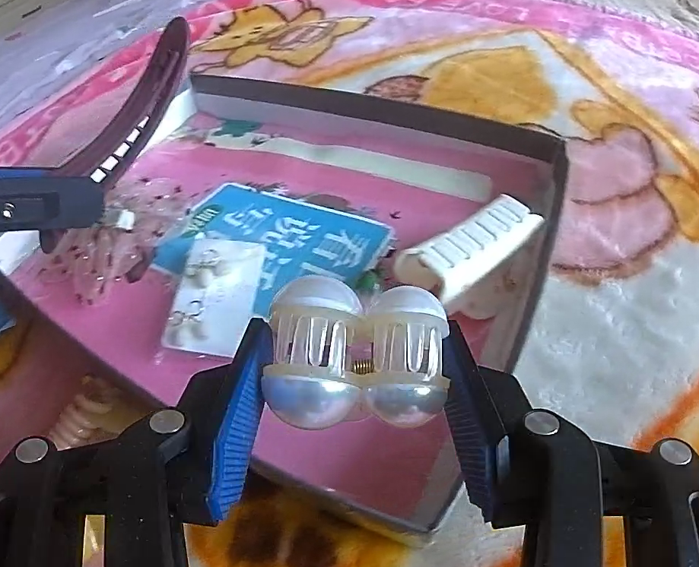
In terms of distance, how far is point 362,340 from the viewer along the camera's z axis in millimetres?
107

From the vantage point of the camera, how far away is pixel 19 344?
227mm

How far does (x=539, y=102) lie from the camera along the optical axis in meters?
0.345

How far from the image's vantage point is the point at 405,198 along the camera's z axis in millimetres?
276

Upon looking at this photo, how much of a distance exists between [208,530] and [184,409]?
0.116 metres

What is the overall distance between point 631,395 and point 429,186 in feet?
0.562

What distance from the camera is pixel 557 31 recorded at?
453 millimetres

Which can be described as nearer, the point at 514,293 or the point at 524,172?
the point at 514,293

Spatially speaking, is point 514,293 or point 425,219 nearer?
point 514,293

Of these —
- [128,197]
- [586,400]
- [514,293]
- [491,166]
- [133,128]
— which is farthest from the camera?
[491,166]

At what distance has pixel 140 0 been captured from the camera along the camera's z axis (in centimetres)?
79.3

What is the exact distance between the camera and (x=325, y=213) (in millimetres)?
272

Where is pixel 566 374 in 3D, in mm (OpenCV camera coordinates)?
(96, 43, 191)

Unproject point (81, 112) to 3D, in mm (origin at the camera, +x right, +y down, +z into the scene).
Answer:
(-288, -172, 412)

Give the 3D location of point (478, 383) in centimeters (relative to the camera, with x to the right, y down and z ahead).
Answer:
(2.5, 2.0, 8.9)

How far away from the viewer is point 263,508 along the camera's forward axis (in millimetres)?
170

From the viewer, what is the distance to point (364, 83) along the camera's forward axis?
0.386 metres

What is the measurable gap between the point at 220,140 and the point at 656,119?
36.5cm

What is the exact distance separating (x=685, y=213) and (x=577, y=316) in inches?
4.89

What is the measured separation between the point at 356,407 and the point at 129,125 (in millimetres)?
132

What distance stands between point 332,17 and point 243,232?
401mm

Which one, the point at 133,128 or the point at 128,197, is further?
the point at 128,197

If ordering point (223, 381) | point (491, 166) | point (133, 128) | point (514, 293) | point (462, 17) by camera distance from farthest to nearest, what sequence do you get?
point (462, 17) > point (491, 166) > point (514, 293) > point (133, 128) > point (223, 381)
